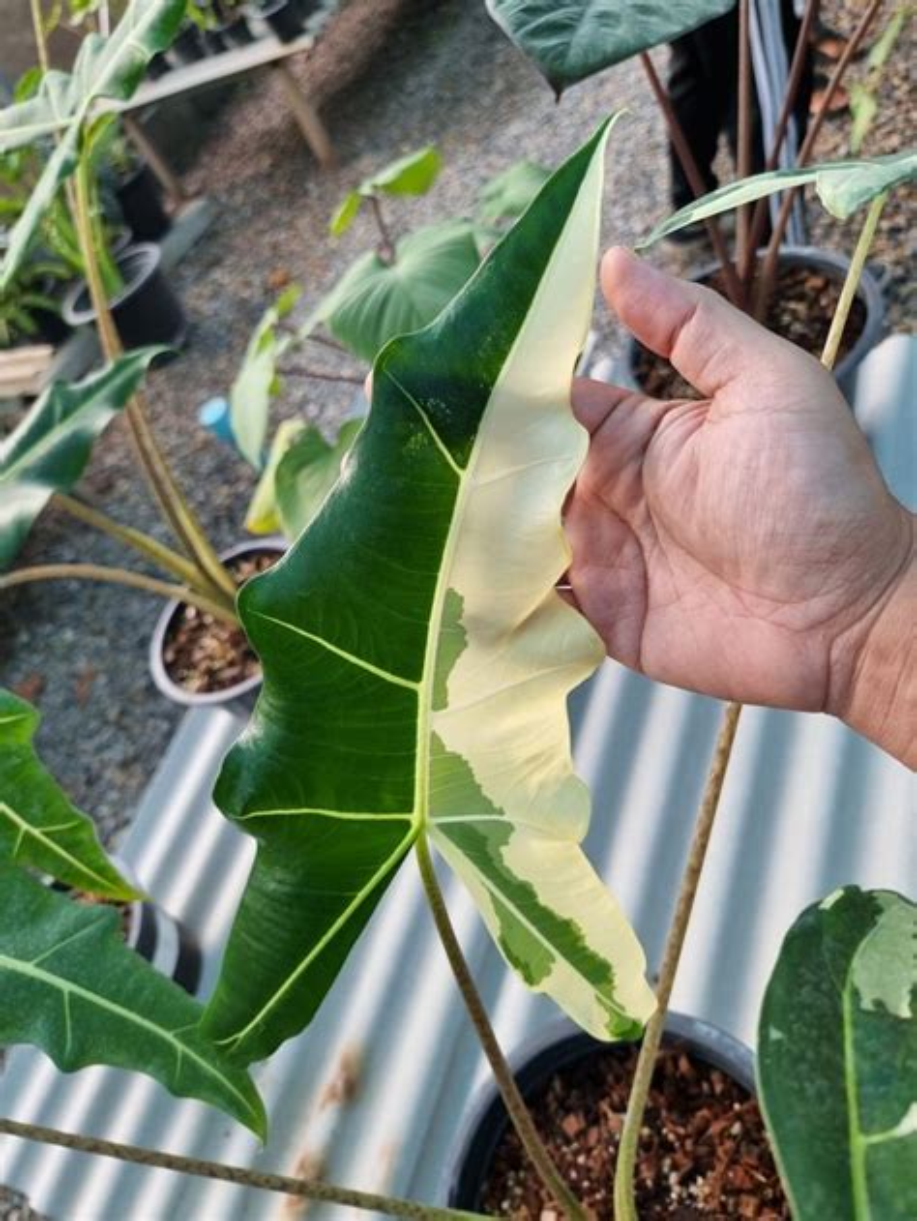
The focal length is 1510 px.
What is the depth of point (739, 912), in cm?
76.8
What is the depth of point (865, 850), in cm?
76.8
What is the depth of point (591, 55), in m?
0.615
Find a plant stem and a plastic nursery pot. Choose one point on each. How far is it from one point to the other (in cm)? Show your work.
Plant stem: pixel (136, 409), depth ≈ 96.1 cm
Plastic nursery pot: pixel (834, 273), depth ≈ 103.5 cm
Offset in the image plane ≈ 47.5 cm
Depth offset = 103.5 - 96.1 = 7.4 cm
Straight-line distance = √(offset in the image plane² + depth offset²) = √(47.5² + 7.4²) = 48.1 cm
